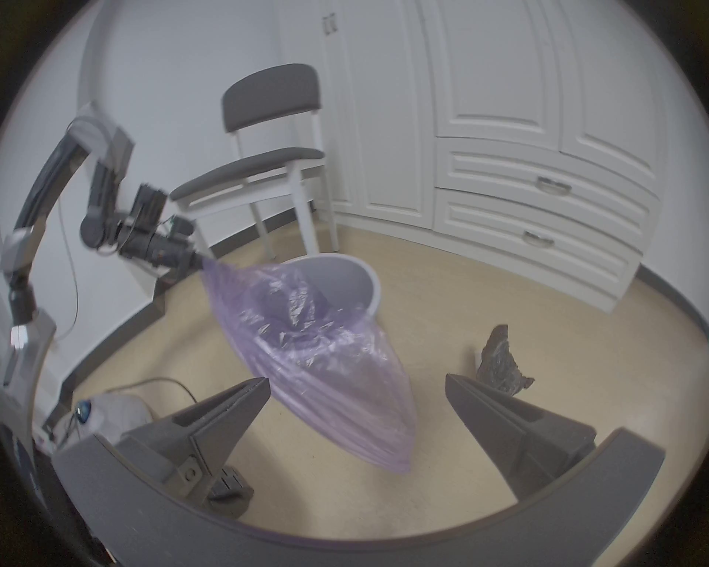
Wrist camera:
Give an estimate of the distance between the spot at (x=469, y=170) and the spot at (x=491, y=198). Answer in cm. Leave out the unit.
11.7
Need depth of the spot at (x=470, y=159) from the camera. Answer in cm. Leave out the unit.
49.5
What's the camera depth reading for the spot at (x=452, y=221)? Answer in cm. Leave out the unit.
67.7
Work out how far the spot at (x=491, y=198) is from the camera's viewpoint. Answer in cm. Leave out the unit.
52.4
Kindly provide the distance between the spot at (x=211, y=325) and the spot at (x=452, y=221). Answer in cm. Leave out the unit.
98.3
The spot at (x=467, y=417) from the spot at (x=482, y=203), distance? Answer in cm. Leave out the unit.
71.4
